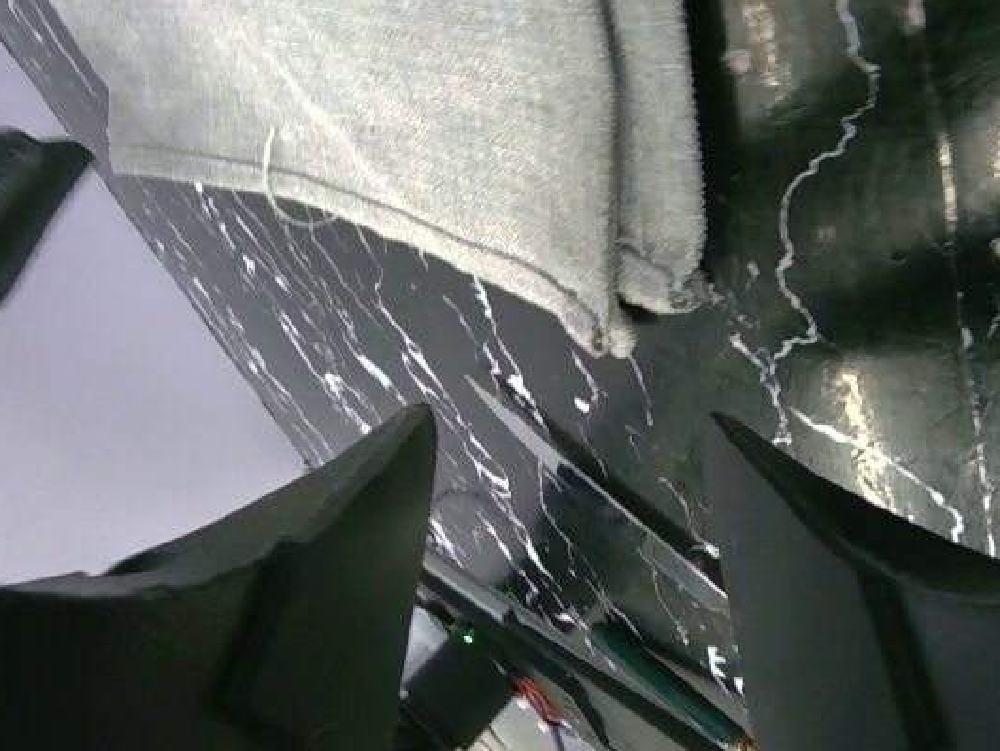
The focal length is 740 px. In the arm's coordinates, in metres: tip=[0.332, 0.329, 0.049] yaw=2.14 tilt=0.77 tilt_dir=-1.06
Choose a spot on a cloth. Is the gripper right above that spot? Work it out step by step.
Cloth: at (444, 55)
Where the gripper would land: (677, 334)
Gap right in the image: about -0.065 m
Gap up in the image: about 0.047 m
Image right, in the arm's axes = (cos(yaw), sin(yaw)) = (cos(2.14), sin(2.14)) = (-0.539, 0.842)
Image up, in the arm's axes = (-sin(yaw), cos(yaw)) = (-0.842, -0.539)
Move = gap right * image right + gap up * image up = -0.065 * (-0.539, 0.842) + 0.047 * (-0.842, -0.539) = (-0.005, -0.080) m
Target = tip + move = (0.332, 0.329) + (-0.005, -0.080) = (0.327, 0.249) m
Length of the move = sqrt((-0.005)^2 + (-0.080)^2) = 0.080 m
Lined up (within 0.02 m)? 0.080 >= 0.02, so no
